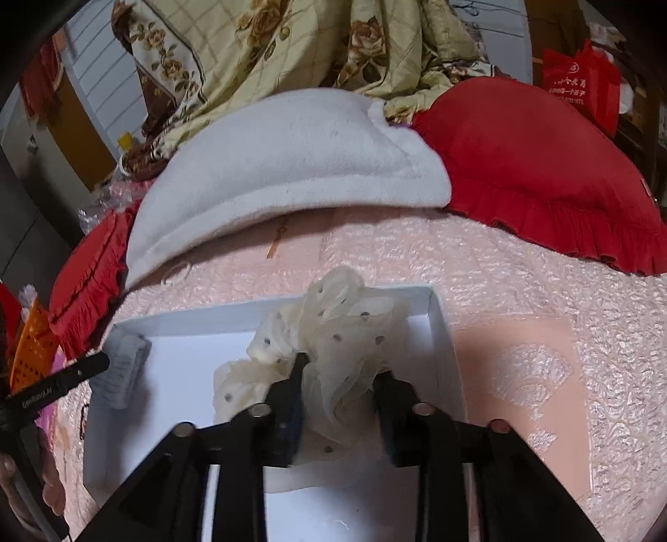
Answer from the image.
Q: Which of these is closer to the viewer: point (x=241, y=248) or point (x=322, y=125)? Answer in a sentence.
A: Of point (x=241, y=248) and point (x=322, y=125), the shallower in depth is point (x=322, y=125).
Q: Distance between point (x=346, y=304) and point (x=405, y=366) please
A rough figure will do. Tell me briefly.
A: Straight-line distance, point (x=346, y=304) to point (x=405, y=366): 0.07m.
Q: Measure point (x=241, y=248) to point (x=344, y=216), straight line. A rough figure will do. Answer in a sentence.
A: The actual distance between point (x=241, y=248) and point (x=344, y=216) is close to 0.12m.
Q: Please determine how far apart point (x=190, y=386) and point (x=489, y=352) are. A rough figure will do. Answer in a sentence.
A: The vector from point (x=190, y=386) to point (x=489, y=352) has a length of 0.23m.
